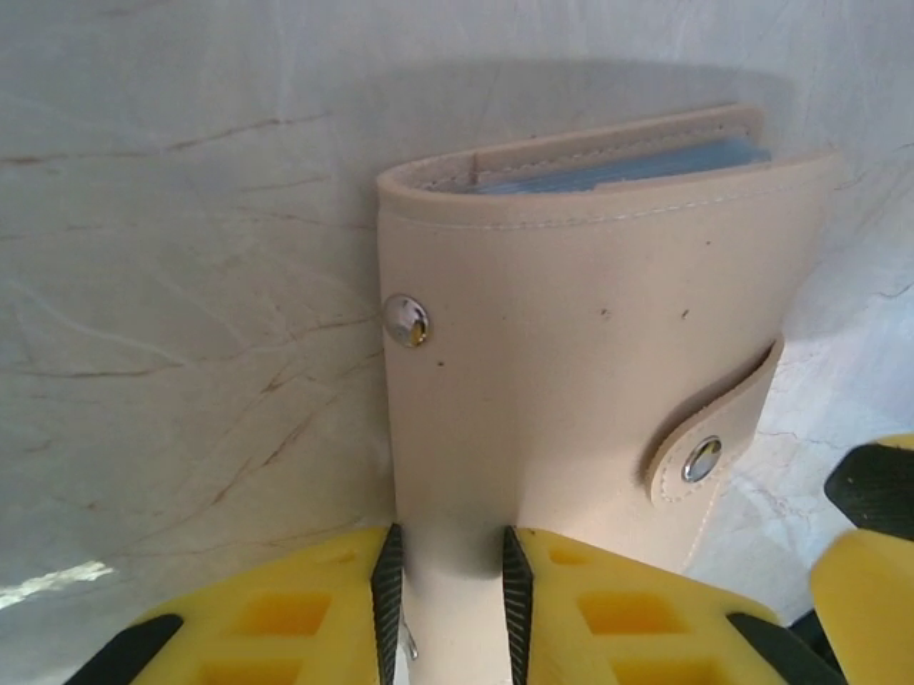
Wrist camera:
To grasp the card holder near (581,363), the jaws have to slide right.
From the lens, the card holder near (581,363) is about 7.4 cm away.
